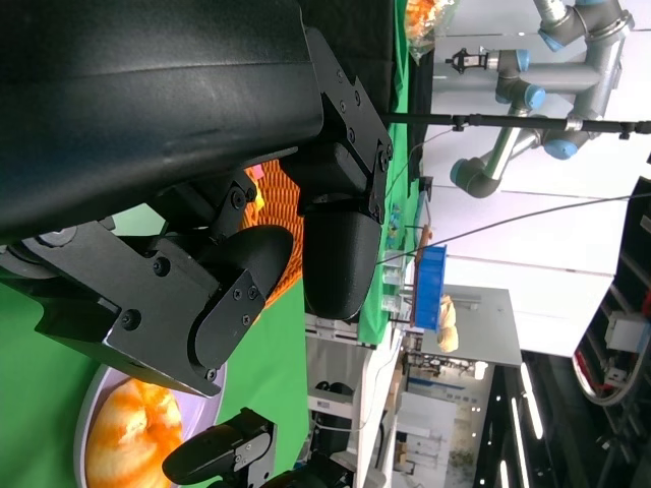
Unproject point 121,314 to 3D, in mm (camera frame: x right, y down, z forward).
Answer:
(-43, 14, 80)

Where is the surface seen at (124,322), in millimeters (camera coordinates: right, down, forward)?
(-43, 16, 82)

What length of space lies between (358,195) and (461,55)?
152.5 cm

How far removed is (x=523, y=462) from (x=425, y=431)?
4.492ft

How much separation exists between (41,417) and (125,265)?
283 mm

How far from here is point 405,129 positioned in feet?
3.676

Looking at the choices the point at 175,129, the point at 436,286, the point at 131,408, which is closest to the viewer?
the point at 175,129

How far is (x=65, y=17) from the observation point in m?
0.053

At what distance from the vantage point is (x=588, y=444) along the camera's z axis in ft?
15.752

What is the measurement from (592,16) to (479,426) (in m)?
5.467

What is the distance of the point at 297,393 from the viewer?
2.598 ft

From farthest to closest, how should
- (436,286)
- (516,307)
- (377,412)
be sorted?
(516,307) → (377,412) → (436,286)

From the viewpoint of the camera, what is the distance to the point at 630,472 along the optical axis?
165.23 inches

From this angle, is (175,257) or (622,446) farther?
(622,446)

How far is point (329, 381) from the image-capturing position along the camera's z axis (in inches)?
86.04

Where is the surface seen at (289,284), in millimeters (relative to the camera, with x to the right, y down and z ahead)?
(-51, 46, 470)

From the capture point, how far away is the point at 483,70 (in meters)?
1.538

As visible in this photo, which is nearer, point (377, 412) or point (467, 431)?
point (377, 412)

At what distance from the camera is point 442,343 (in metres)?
1.212

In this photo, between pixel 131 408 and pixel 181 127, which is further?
pixel 131 408

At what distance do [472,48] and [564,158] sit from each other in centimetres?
63.3

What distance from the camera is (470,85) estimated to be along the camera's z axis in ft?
5.347

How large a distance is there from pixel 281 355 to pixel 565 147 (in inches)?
59.46
